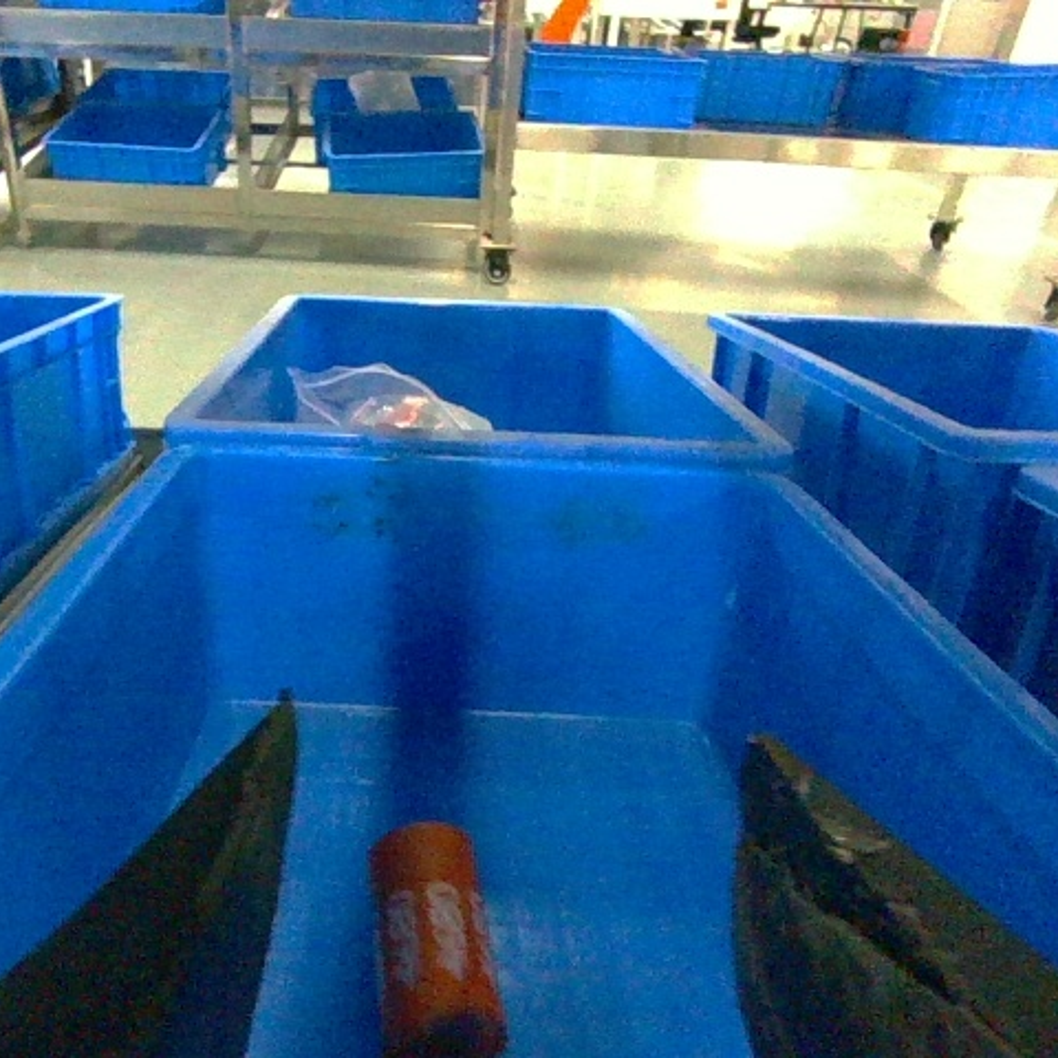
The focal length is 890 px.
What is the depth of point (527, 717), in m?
0.512
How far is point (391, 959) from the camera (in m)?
0.331
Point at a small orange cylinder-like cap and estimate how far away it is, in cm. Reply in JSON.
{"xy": [435, 937], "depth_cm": 33.6}
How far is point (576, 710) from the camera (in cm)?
51.3
